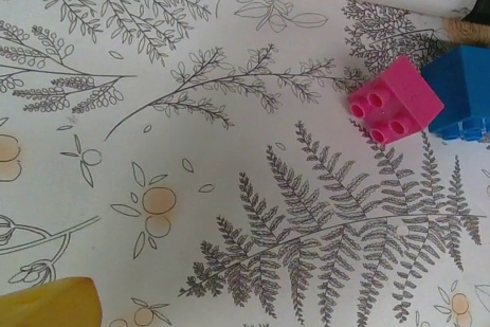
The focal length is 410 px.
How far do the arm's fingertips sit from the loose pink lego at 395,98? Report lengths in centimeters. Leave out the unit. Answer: 11.4
